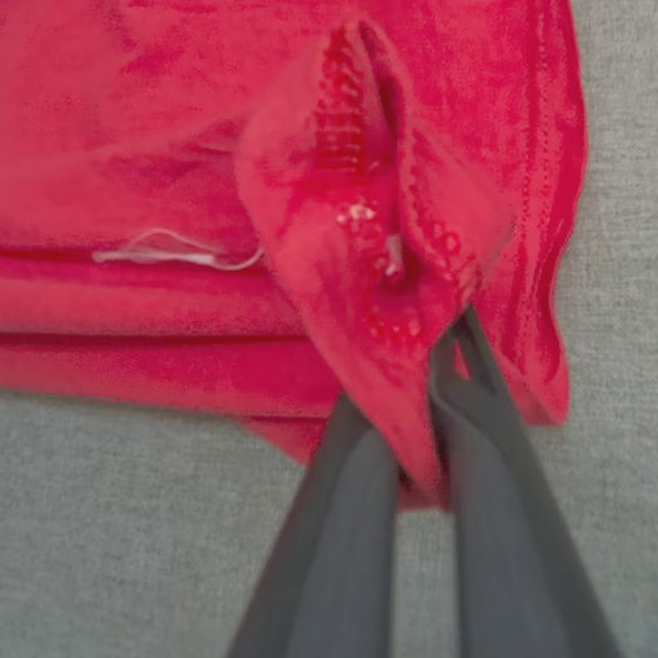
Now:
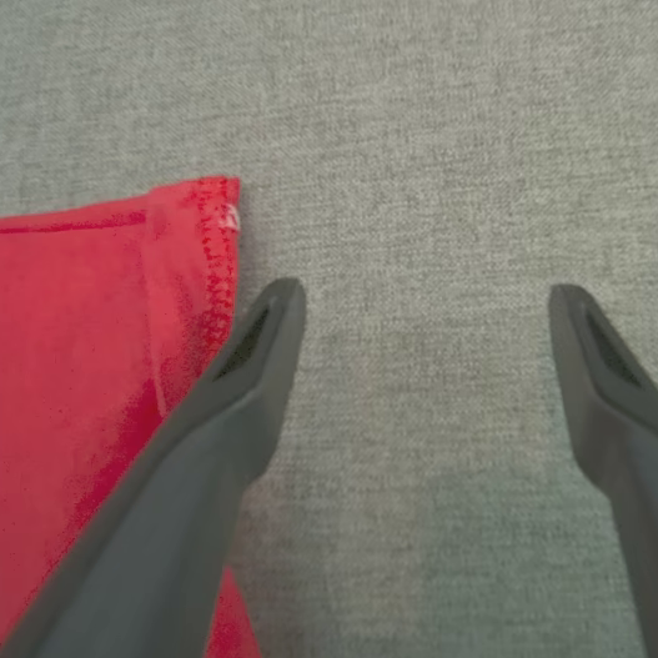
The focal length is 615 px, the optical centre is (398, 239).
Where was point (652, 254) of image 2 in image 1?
out of view
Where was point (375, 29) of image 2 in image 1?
out of view
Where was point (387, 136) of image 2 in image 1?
out of view
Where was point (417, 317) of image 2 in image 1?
out of view
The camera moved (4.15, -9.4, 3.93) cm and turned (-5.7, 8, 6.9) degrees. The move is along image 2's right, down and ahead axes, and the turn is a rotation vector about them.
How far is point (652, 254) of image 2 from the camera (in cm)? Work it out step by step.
In image 1: out of view, so can't triangulate
Depth ≈ 12.5 cm
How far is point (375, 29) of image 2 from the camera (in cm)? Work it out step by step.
In image 1: out of view, so can't triangulate
Depth ≈ 15.2 cm
